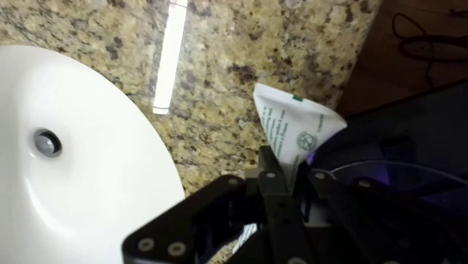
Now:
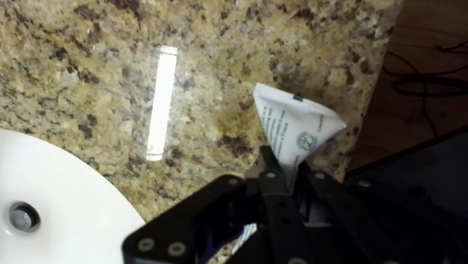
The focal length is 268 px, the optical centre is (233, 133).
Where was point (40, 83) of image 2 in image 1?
[72, 5]
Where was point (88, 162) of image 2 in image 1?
[114, 81]
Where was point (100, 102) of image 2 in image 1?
[126, 26]
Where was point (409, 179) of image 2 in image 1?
[396, 126]
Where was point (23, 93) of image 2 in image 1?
[57, 13]
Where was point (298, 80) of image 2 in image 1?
[303, 15]
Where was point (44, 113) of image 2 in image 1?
[75, 33]
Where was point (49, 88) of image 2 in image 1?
[80, 9]
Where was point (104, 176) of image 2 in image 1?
[127, 95]
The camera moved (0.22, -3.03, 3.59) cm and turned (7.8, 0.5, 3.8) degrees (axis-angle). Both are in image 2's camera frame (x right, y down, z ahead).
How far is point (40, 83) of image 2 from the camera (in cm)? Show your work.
Same point in image 1: (72, 5)
Lens distortion: small
Corrected for the turn = (72, 5) rotated by (-7.8, -0.5, -3.8) degrees = (70, 57)
Parallax in x = 70 − 40 = 30 px
Pixels from centre = 70 − 233 = -163 px
Depth = (focal length × move right − pixels from centre × move ahead) / parallax = (268 × 0.22 − (-163) × 3.59) / 30 = (58.96 − (-585.17)) / 30 = 644.13 / 30 = 21.5 cm
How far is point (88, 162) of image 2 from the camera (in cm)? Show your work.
Same point in image 1: (114, 81)
Lens distortion: small
Corrected for the turn = (114, 81) rotated by (-7.8, -0.5, -3.8) degrees = (111, 126)
Parallax in y = 126 − 162 = -36 px
Pixels from centre = 126 − 133 = -7 px
Depth = (focal length × move down − pixels from centre × move ahead) / parallax = (268 × (-3.03) − (-7) × 3.59) / (-36) = (-812.04 − (-25.13)) / (-36) = -786.91 / (-36) = 21.9 cm
